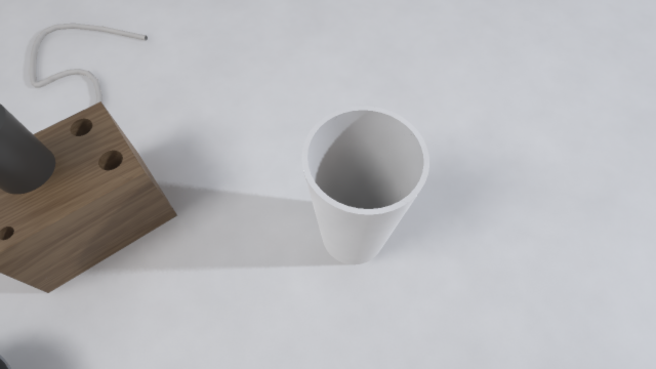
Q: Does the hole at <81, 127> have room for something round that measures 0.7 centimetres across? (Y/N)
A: Y
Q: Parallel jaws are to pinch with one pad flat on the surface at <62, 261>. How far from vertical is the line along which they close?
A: 90 degrees
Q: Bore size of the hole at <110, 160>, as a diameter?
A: 1.5 centimetres
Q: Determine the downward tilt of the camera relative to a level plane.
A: 62 degrees
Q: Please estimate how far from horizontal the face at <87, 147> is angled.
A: 0 degrees
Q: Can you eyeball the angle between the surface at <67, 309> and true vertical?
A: 90 degrees
